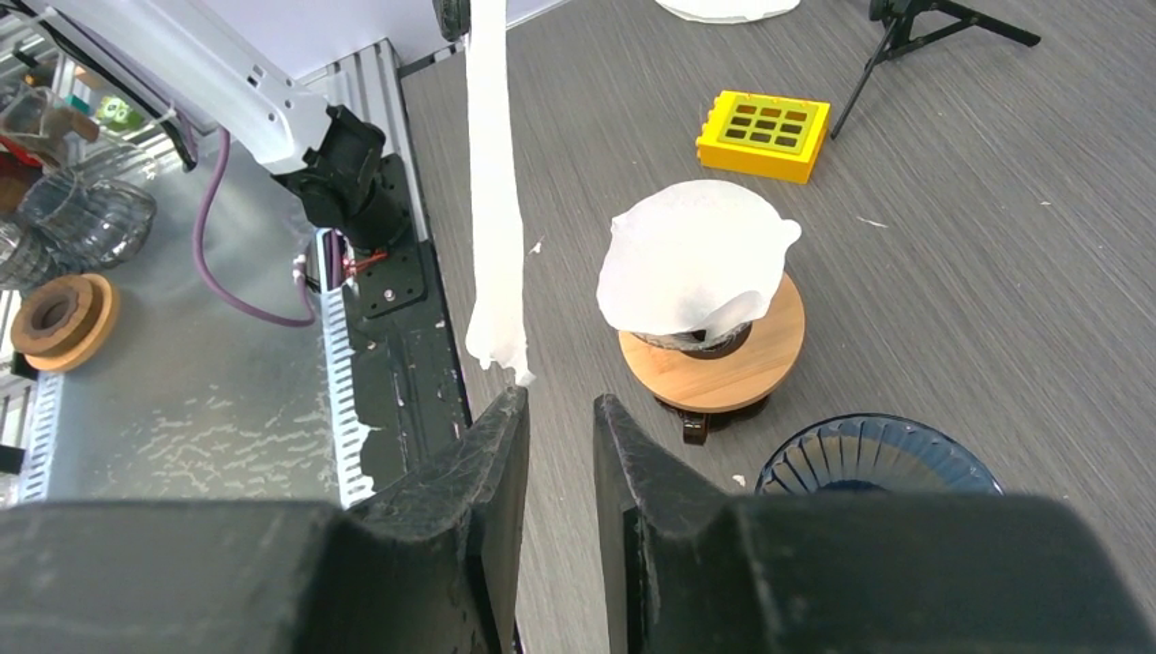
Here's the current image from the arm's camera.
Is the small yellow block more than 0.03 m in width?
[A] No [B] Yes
[B]
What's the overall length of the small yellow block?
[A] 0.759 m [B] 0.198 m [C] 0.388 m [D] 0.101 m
[D]
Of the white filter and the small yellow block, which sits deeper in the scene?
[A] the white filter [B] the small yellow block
[B]
